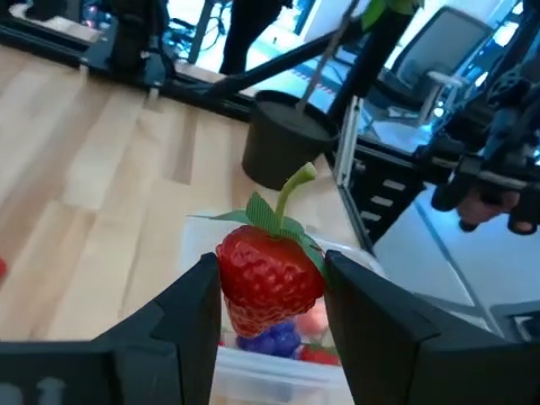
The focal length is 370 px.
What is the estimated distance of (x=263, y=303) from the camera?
0.314 feet

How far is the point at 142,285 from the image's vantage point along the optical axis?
1.001ft

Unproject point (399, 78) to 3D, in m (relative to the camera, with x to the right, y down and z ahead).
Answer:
(1.007, -0.973, 2.952)

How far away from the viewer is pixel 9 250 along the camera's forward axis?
0.276 meters

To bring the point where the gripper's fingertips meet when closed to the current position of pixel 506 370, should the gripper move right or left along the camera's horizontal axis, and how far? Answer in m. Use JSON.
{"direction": "right", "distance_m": 0.027}

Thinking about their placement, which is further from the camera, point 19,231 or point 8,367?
point 19,231

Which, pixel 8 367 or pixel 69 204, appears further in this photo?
pixel 69 204

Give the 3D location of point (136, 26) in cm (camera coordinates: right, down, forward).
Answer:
(-19.5, -25.8, 51.7)

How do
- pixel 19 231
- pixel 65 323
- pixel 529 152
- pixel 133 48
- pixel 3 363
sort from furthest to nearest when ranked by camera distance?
pixel 133 48 > pixel 529 152 > pixel 19 231 > pixel 65 323 > pixel 3 363

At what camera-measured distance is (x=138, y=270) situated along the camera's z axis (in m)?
0.314

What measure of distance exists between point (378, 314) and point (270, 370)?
15.8cm

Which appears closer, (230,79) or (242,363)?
(242,363)

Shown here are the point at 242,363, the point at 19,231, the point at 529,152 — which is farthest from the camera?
the point at 529,152

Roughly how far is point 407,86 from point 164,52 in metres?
2.661

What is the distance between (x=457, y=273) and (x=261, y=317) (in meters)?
2.384

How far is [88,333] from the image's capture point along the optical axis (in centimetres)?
25.5

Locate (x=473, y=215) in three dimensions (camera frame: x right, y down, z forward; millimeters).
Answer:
(258, 17, 487)

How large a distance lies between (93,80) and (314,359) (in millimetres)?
497

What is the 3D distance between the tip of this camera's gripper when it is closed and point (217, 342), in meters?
0.028

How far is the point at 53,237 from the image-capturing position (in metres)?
0.302

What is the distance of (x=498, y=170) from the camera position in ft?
1.488

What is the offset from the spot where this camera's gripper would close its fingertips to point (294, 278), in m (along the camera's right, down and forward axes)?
(0.006, -0.001, -0.015)

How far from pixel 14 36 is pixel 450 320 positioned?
660 millimetres

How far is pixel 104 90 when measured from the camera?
522 mm

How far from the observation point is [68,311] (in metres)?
0.260

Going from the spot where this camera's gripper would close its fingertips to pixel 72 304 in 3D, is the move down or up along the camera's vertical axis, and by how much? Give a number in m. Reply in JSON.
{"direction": "down", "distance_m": 0.058}

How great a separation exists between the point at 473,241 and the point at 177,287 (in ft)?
9.521
